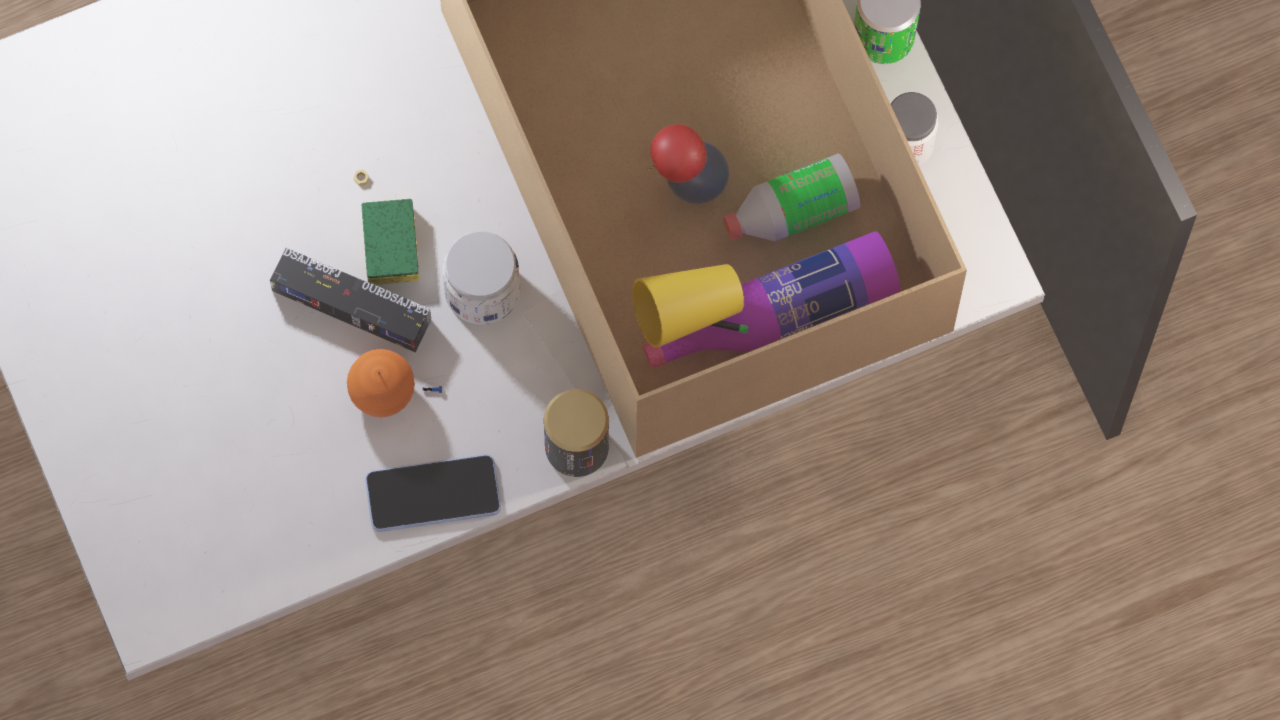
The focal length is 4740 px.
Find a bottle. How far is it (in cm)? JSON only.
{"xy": [796, 299], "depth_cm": 544.1}
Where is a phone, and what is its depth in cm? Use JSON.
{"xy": [433, 493], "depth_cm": 544.0}
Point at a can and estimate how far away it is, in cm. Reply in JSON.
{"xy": [576, 432], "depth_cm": 535.7}
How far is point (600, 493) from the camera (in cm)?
624.5
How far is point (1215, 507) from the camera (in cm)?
624.4
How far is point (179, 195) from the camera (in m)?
5.56
